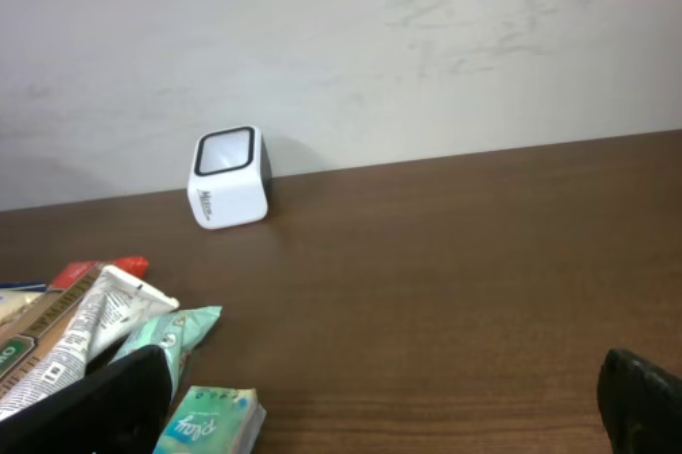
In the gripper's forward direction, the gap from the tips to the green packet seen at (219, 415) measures 11.7 cm.
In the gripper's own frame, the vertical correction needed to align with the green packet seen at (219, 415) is 15.3 cm down.
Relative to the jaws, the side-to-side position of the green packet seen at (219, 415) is 10.0 cm left.
